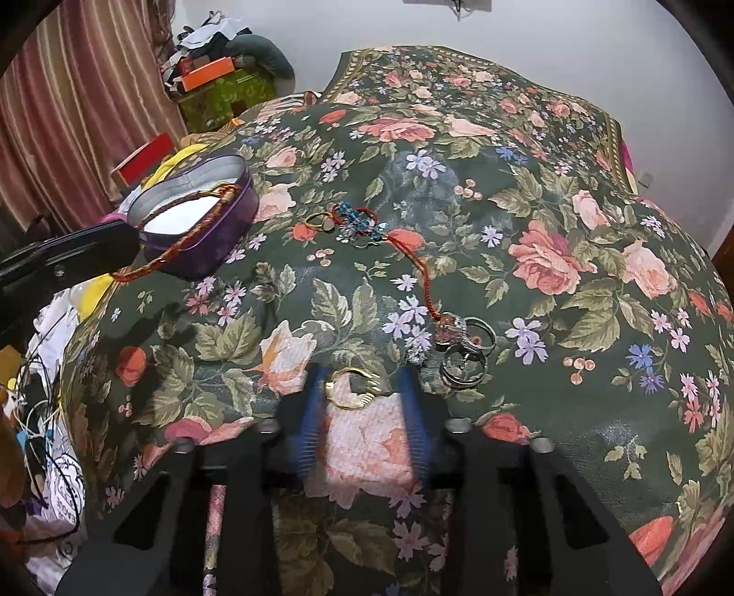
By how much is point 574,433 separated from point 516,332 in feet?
0.194

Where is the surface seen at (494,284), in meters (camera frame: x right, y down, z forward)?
(0.076, -0.011, 0.144)

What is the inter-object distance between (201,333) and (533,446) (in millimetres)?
154

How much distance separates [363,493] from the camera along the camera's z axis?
91 mm

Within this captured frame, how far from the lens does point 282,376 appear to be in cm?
12.2

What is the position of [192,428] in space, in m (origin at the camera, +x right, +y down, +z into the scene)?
(-0.075, 0.057, 0.104)

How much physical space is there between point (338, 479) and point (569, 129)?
2.445 feet

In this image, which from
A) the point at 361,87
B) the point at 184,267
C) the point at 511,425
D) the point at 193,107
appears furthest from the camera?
the point at 193,107

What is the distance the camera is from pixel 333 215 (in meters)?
0.181

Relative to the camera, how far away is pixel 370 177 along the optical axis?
0.187 meters

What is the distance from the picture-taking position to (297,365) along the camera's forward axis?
0.125m

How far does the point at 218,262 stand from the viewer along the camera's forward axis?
161 millimetres

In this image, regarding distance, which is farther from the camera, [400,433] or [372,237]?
[372,237]

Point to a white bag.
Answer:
(64,486)

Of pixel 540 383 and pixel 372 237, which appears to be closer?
pixel 540 383

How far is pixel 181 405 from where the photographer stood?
111 mm

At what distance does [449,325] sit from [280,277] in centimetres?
9.2

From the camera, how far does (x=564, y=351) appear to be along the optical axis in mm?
102
